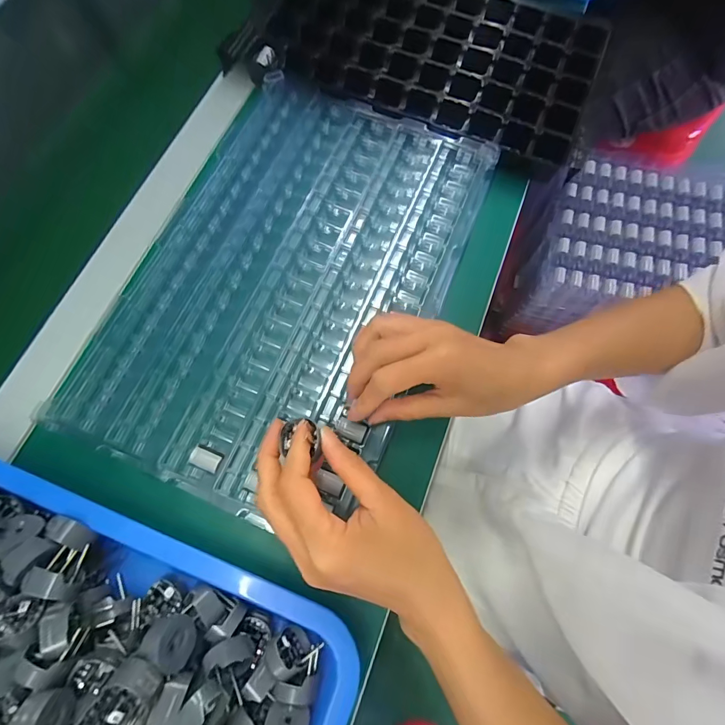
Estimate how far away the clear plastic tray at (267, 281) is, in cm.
32.5
